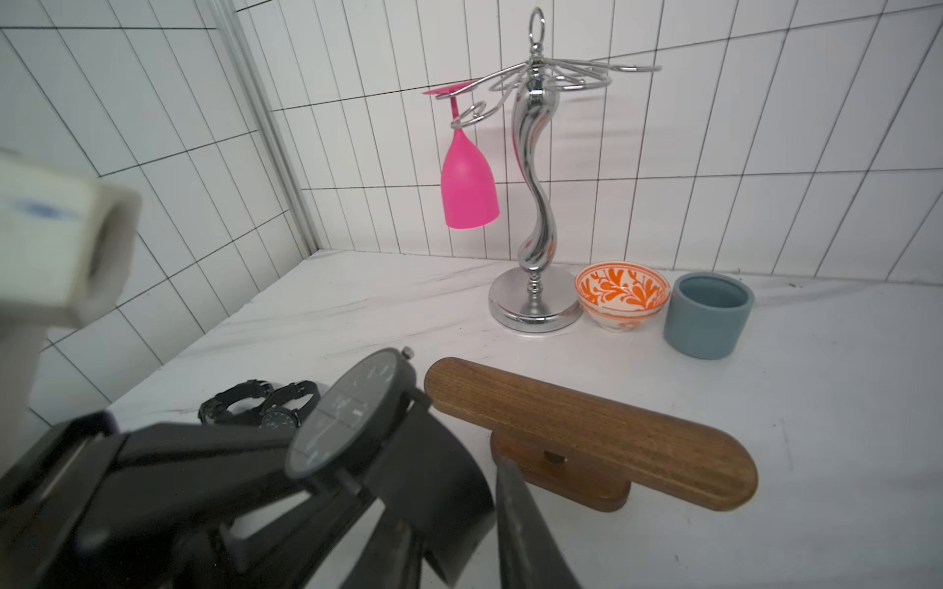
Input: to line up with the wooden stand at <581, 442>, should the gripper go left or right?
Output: Right.
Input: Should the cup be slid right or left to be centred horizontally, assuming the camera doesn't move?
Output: Left.
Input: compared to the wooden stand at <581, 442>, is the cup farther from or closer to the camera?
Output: Farther.
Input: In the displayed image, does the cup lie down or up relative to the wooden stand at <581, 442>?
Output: Up.
